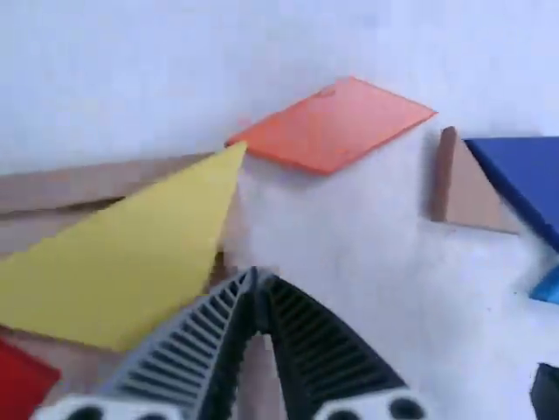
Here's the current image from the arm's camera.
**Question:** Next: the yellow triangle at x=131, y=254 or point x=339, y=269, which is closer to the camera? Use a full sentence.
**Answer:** Between the yellow triangle at x=131, y=254 and point x=339, y=269, the lens is nearest to the yellow triangle at x=131, y=254.

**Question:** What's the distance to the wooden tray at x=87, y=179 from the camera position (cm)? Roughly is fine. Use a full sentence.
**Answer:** The wooden tray at x=87, y=179 sits 11 centimeters from the camera.

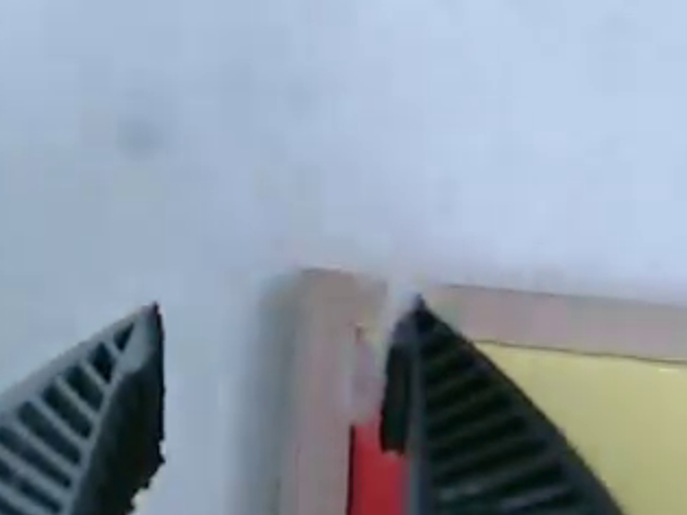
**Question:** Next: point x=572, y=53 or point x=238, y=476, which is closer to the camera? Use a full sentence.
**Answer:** Between point x=572, y=53 and point x=238, y=476, the lens is nearest to point x=238, y=476.

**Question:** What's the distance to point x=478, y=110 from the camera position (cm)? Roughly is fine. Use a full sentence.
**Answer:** Point x=478, y=110 sits 19 centimeters from the camera.

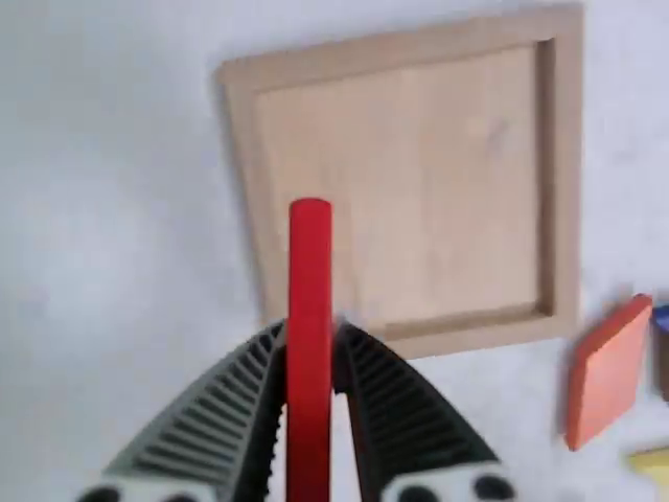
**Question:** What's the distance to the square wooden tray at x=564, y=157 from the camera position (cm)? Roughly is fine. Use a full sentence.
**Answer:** The square wooden tray at x=564, y=157 sits 17 centimeters from the camera.

